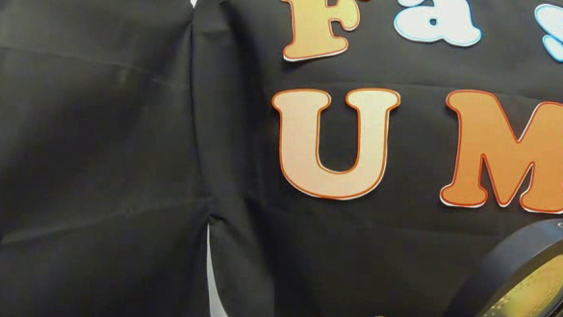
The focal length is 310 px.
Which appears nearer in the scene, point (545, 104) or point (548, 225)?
point (548, 225)

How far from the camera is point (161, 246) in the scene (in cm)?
69.8

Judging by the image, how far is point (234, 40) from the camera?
0.94 m

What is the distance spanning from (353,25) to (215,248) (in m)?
0.87

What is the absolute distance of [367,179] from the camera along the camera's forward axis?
73.5 cm

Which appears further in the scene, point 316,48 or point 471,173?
point 316,48

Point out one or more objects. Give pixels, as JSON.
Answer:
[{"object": "raised rice cooker lid", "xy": [526, 288]}]

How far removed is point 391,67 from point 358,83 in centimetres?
9.7

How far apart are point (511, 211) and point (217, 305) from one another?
0.98 meters

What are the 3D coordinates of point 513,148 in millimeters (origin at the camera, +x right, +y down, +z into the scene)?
(538, -46, 572)

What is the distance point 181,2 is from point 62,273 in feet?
3.19

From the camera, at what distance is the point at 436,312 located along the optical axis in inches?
24.98

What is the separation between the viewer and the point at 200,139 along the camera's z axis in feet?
3.02

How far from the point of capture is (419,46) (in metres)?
0.69

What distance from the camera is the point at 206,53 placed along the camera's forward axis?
94.1 cm

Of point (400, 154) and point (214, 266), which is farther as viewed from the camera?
point (214, 266)

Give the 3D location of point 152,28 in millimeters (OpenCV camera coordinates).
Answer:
(-370, -435, 761)

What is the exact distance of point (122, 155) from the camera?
636 mm
